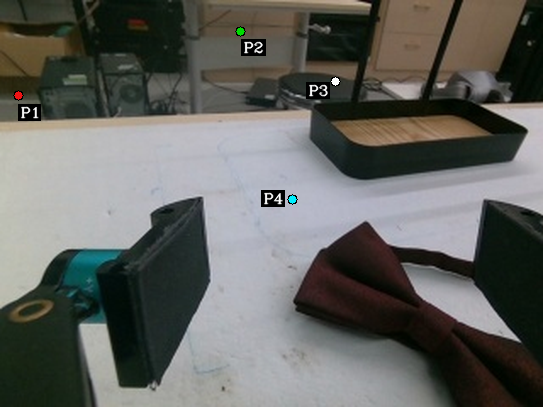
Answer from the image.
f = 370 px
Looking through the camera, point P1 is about 6.7 ft away.
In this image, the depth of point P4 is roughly 0.9 ft.
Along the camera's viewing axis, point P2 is 7.8 ft out.
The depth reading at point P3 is 4.3 ft.
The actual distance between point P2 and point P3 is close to 4.4 ft.
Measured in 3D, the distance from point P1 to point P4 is 7.5 ft.
